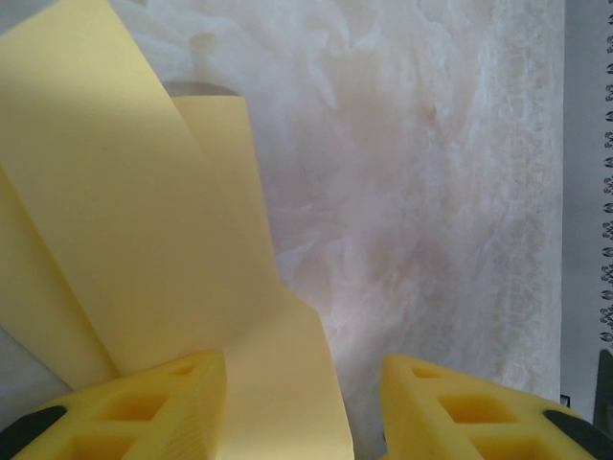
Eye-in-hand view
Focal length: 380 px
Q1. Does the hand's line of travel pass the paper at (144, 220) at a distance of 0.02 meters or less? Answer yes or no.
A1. No.

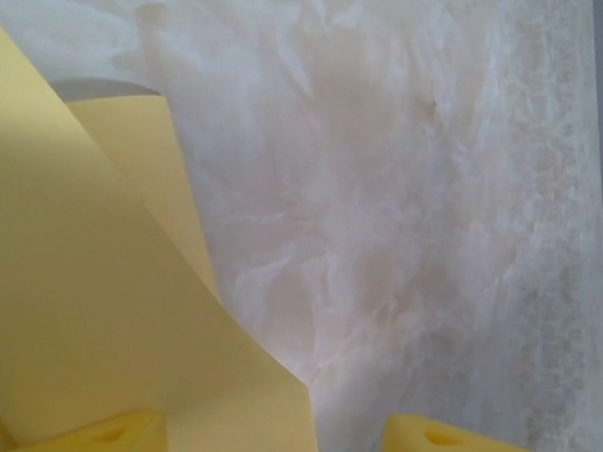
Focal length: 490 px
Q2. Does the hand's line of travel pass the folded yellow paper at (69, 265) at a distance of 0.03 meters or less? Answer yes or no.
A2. No.

